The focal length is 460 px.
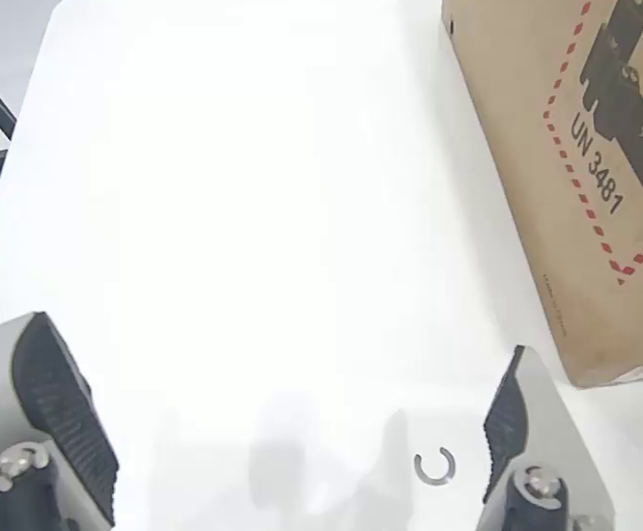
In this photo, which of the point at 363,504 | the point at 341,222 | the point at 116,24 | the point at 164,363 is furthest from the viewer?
the point at 116,24

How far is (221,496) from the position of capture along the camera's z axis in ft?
0.643

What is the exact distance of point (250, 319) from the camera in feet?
0.815

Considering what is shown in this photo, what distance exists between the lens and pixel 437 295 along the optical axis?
0.250m

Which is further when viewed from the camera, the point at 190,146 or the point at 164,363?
the point at 190,146

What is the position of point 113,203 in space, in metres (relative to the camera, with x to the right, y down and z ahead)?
(-0.139, -0.043, 0.306)

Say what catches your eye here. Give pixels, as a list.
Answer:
- small C-shaped ring (434, 468)

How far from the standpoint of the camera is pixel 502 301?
0.807ft

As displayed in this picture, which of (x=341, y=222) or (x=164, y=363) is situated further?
(x=341, y=222)

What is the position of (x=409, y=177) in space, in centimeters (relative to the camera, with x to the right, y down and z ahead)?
(5.4, -5.4, 29.8)

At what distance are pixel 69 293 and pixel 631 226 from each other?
0.922ft

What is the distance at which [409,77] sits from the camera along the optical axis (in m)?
0.345

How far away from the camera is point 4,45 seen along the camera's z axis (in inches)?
61.17

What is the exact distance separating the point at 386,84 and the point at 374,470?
26.2cm

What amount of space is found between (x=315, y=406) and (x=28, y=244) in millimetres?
222

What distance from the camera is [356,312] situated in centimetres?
24.7

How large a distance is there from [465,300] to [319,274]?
79 millimetres

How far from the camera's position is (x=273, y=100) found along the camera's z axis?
346 millimetres
